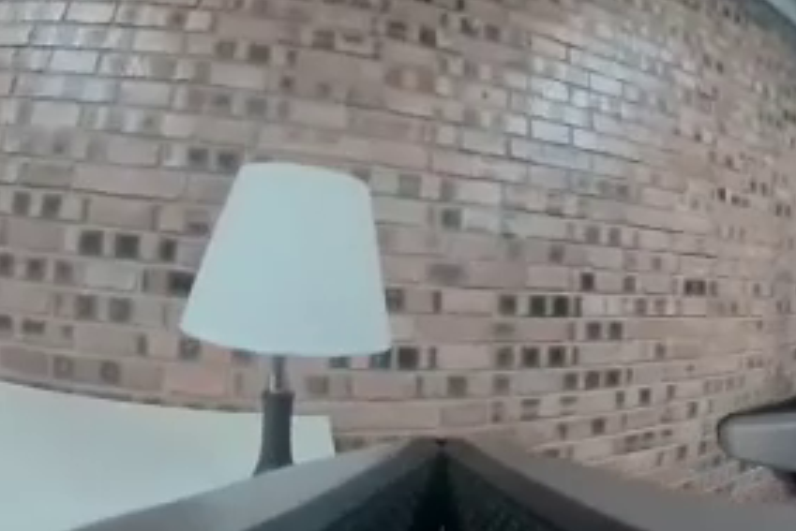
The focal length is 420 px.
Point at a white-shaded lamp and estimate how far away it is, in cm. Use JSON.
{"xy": [288, 276], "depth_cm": 35.0}
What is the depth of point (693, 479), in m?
1.06
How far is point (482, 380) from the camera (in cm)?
88.5
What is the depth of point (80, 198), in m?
0.67
